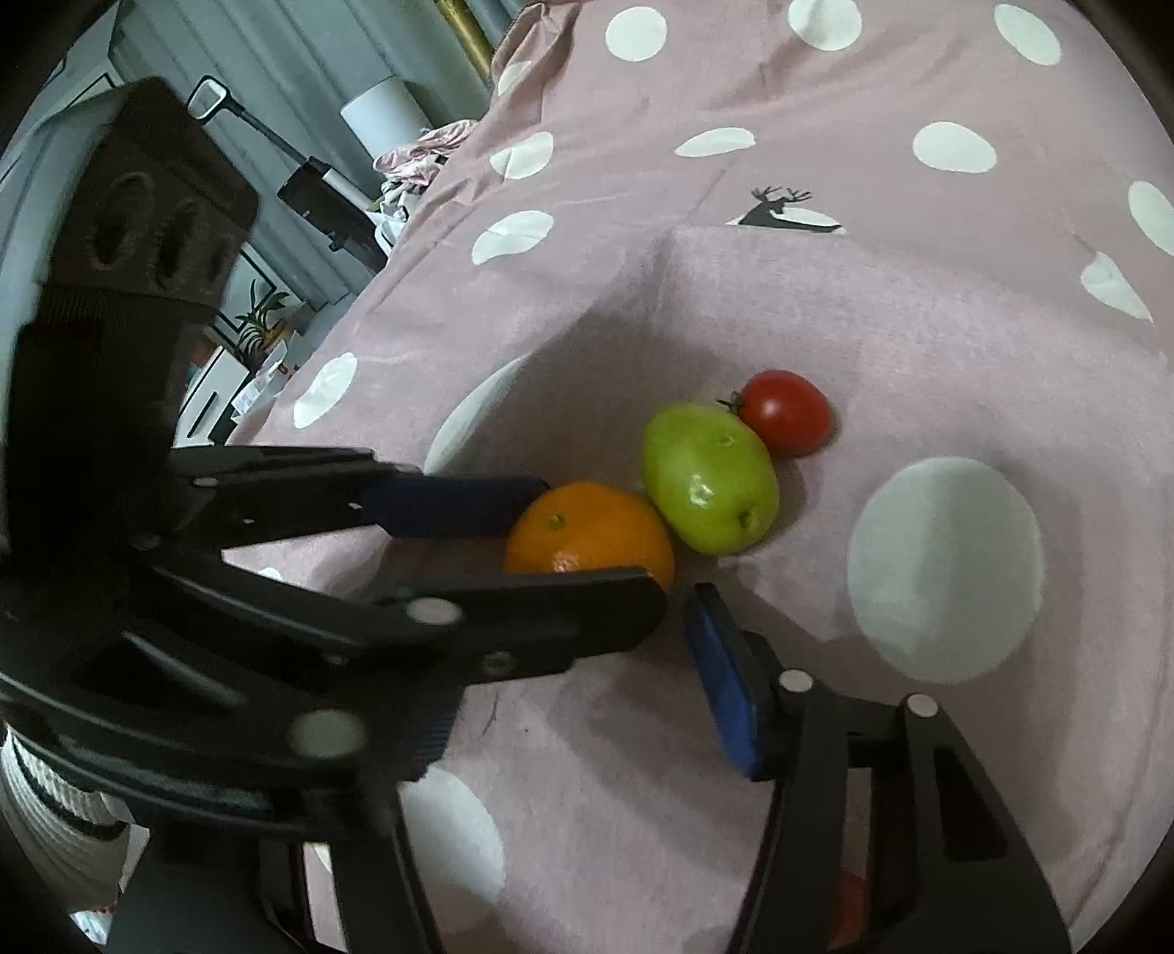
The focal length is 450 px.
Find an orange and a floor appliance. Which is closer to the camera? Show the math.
Orange: at (587, 529), depth ≈ 10.9 cm
Floor appliance: at (322, 197), depth ≈ 88.7 cm
Depths: 10.9 < 88.7
Closer to the camera: orange
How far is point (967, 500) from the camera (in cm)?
10.2
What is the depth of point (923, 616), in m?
0.095
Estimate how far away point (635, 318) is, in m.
0.170
